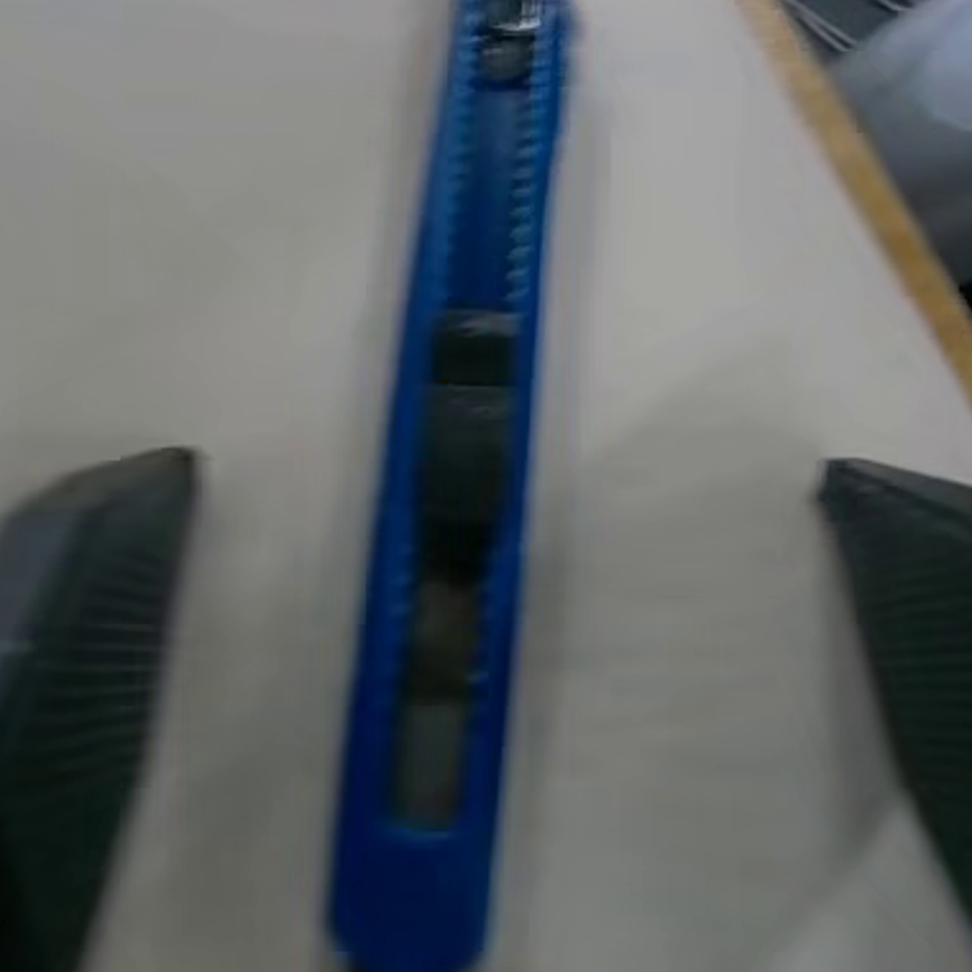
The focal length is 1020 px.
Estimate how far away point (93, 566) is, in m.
0.08
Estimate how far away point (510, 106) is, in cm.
11.3
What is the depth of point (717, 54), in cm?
13.1
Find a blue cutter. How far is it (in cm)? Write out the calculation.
Position in the image: (415, 835)
Opposite edges: (381, 466), (524, 481)
Span in the image = sqrt((524 - 381)^2 + (481 - 466)^2) = 144 px
Real span ≈ 1.3 cm
Distance from the camera = focal length * real span / span in the image = 1020 * 1.3 / 144 = 9.2 cm
